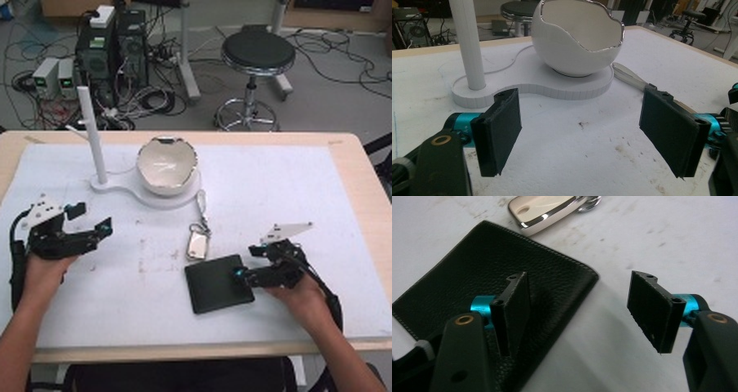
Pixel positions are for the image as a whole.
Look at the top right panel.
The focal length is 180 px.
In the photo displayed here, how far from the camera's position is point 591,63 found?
0.233 meters

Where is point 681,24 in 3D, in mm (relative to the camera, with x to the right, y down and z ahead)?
(2105, -1331, 3162)

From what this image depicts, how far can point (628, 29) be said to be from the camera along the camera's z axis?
1.903ft

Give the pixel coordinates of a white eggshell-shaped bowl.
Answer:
(577, 36)

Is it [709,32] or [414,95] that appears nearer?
[414,95]

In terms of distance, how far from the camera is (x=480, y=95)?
0.691 ft

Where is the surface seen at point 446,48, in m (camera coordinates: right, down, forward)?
(-0.231, -0.096, 0.342)

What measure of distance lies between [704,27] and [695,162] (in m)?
4.453

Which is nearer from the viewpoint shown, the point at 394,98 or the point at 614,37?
the point at 394,98

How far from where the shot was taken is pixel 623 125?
0.225 meters

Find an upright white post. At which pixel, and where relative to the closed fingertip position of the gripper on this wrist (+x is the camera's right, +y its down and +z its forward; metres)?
[468, 45], offset (-0.111, -0.062, 0.070)

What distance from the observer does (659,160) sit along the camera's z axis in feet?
0.622

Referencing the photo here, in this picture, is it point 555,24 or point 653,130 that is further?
point 555,24

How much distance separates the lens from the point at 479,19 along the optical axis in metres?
2.154

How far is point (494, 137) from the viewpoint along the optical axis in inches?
2.82

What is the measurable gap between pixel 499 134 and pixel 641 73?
33.1cm

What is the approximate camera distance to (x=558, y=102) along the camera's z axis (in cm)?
24.0

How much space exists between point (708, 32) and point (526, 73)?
4317 mm

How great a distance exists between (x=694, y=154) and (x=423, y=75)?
12.09 inches
